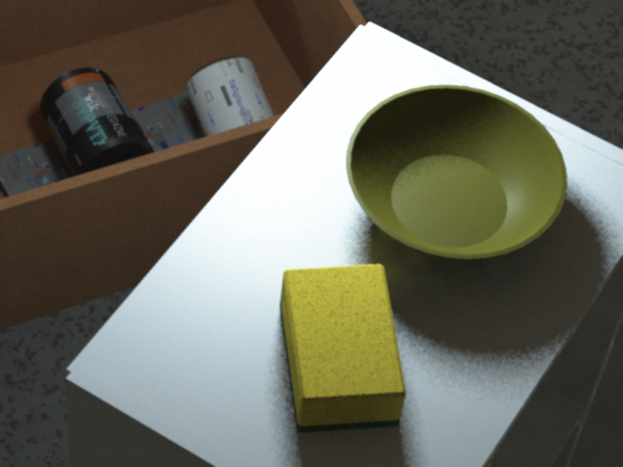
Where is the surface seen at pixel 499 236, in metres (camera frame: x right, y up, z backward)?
(0.111, -0.002, -1.147)

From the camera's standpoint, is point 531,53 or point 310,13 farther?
point 531,53

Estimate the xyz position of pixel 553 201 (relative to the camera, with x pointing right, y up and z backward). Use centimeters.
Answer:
(14.2, 1.9, -113.9)

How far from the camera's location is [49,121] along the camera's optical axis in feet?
5.831

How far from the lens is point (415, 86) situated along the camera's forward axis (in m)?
1.223

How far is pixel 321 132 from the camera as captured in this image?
1.194m

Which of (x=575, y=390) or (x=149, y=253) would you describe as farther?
(x=149, y=253)

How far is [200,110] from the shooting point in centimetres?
177.8

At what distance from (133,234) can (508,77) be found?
1.509 feet

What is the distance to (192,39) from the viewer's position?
1929mm

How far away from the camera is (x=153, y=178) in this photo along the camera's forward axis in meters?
1.633

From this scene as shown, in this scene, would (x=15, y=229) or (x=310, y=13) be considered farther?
(x=310, y=13)

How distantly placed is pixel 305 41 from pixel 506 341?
2.619ft

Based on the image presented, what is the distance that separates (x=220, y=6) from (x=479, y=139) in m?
0.817

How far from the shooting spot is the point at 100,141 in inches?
67.65

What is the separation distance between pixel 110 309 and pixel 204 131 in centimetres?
18.8

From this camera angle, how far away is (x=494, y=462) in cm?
135.9
